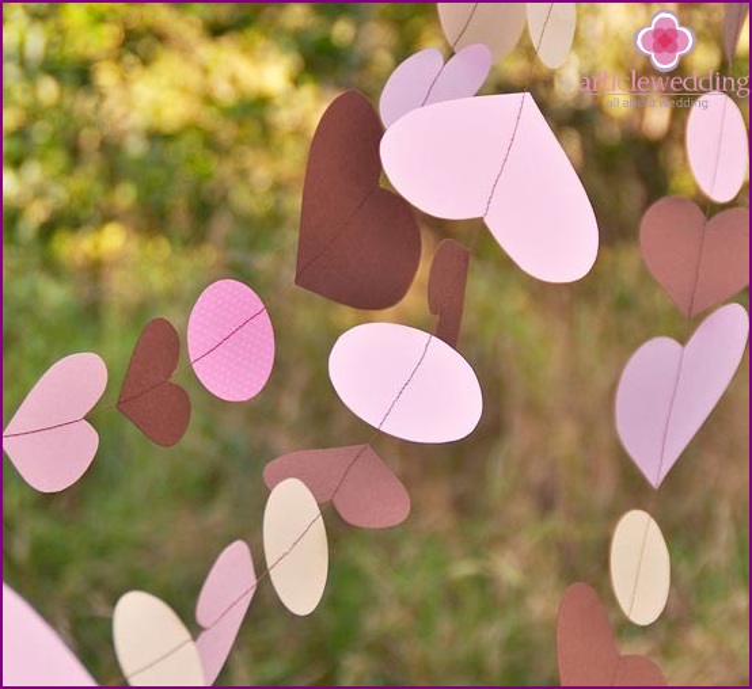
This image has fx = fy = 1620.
Q: Length of the brown paper heart at (354, 213) (longest side)?
Options: 14.6 cm | 7.6 cm
A: 7.6 cm
Q: Report the longest visible dimension of the light pink paper oval at (406, 383).
Options: 1.5 cm | 5.6 cm | 0.8 cm | 2.9 cm
A: 5.6 cm
Q: In the real world which is larger: the cream paper oval at (295, 547) or the light pink paper heart at (496, 178)?
Options: the light pink paper heart | the cream paper oval
A: the light pink paper heart
